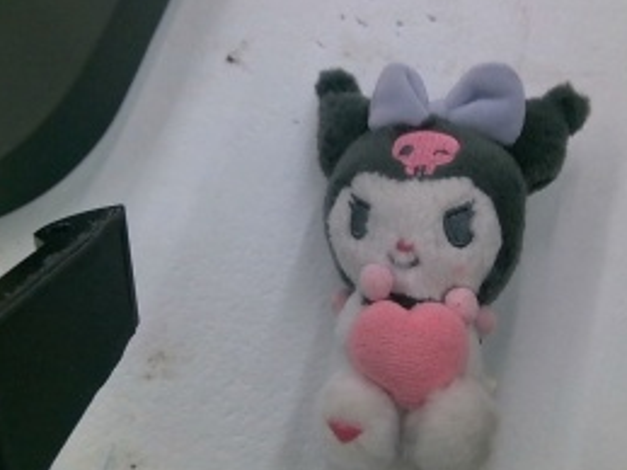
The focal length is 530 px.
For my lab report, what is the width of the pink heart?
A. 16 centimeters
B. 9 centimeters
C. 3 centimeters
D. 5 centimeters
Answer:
C
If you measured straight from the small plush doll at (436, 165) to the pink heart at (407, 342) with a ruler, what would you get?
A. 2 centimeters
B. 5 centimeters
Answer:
B
